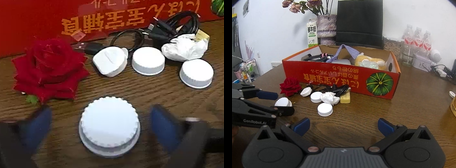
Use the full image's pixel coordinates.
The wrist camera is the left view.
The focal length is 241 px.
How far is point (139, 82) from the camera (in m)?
0.201
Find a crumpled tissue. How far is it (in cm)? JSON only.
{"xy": [184, 46], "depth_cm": 20.2}
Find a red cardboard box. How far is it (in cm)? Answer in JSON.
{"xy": [103, 8], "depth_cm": 22.5}
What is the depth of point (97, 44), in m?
0.234
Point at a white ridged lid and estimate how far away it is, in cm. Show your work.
Pixel: (109, 130)
Opposite edges: (78, 127), (140, 127)
Size in pixels = 140 - 78 = 62 px
Real size ≈ 4.0 cm
Distance from the camera = focal length × real size / size in pixels = 241 × 4.0 / 62 = 15.5 cm
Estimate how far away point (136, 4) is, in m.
0.232
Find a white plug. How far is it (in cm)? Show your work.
Pixel: (110, 61)
Opposite edges: (98, 70), (126, 49)
Size in pixels = √((126 - 98)² + (70 - 49)²) = 35 px
Real size ≈ 3.2 cm
Distance from the camera = focal length × real size / size in pixels = 241 × 3.2 / 35 = 22.0 cm
